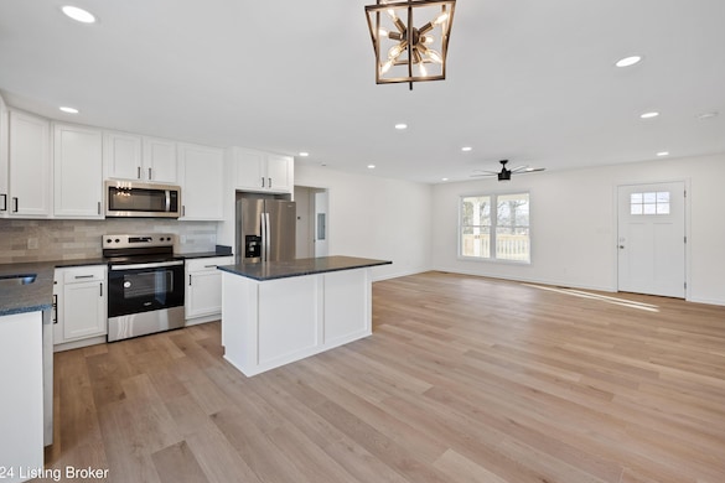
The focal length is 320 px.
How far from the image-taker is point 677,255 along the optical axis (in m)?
5.44

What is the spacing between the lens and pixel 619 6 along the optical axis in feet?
5.19

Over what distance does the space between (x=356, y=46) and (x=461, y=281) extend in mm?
6193

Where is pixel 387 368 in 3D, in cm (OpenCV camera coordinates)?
(23, 116, 297)

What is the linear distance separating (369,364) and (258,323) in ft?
3.61

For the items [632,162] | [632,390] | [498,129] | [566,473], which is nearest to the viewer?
[566,473]

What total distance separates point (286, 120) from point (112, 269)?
249 centimetres

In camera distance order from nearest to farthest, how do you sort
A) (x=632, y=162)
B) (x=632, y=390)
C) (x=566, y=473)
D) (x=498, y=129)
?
1. (x=566, y=473)
2. (x=632, y=390)
3. (x=498, y=129)
4. (x=632, y=162)

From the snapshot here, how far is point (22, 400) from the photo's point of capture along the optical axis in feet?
5.48

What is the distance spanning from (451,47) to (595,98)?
1.69 meters

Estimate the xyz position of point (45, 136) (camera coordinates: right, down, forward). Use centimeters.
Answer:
(-331, -110, 333)

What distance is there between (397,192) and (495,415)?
6178 millimetres

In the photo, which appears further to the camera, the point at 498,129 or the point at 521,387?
the point at 498,129

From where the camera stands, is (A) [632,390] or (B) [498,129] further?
(B) [498,129]

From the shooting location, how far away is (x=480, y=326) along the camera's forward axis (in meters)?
4.14

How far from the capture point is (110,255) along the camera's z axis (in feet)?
12.7

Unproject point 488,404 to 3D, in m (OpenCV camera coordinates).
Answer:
(0.94, 1.20, 2.39)

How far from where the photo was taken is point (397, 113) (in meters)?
3.18

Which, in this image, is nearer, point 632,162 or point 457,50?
point 457,50

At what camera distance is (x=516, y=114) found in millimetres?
3196

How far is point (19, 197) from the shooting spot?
313cm

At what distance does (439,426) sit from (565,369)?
156 centimetres

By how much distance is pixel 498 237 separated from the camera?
7737 mm
